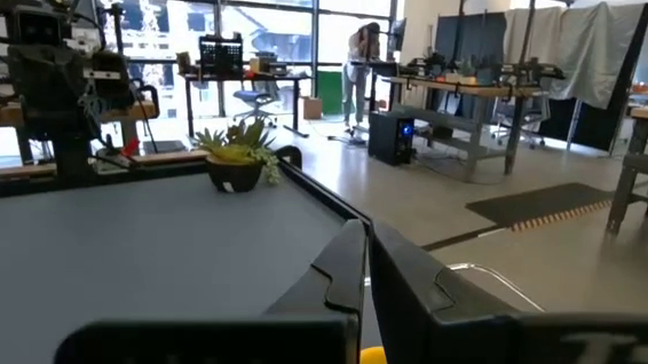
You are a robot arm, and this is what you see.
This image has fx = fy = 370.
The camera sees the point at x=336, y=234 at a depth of 0.51m.
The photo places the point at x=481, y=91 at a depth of 2.95m.
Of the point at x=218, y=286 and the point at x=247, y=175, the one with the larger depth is the point at x=247, y=175.
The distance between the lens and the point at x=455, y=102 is 3.72m.
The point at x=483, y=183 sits 3.13m from the camera.
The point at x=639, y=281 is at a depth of 1.77m.
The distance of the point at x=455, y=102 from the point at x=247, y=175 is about 3.50m.
